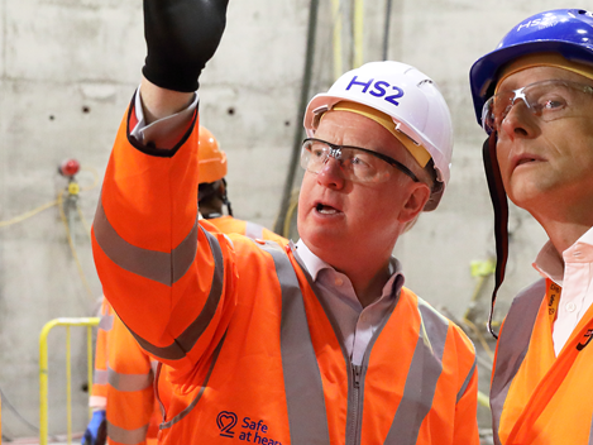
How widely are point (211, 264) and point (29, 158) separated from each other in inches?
423

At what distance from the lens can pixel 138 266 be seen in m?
1.79

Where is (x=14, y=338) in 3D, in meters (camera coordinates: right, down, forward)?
(-3.42, 1.42, 12.07)

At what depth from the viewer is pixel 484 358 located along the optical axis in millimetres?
11331

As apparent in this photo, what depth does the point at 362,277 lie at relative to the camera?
2417mm

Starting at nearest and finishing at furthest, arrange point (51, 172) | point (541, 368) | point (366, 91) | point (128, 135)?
point (128, 135) < point (541, 368) < point (366, 91) < point (51, 172)

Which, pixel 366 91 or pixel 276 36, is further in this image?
pixel 276 36

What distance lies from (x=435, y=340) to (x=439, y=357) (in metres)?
0.05

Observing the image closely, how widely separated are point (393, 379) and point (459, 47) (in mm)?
10346

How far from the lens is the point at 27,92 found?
1234 cm

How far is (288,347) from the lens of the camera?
2145 millimetres

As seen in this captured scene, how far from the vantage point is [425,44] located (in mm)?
12206

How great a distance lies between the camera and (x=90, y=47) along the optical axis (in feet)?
41.1

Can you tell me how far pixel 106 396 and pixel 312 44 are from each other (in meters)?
8.31

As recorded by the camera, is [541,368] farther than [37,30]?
No

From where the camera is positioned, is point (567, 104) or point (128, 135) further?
point (567, 104)

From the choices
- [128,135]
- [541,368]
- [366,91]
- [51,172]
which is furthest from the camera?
[51,172]

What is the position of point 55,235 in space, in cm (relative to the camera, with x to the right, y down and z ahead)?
(-295, 17, 1219)

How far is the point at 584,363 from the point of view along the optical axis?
6.01 ft

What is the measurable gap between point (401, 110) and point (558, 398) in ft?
2.82

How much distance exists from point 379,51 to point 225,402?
35.5 feet

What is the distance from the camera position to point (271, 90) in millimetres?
12710

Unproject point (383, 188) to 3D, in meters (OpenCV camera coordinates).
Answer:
(0.22, -0.08, 2.41)
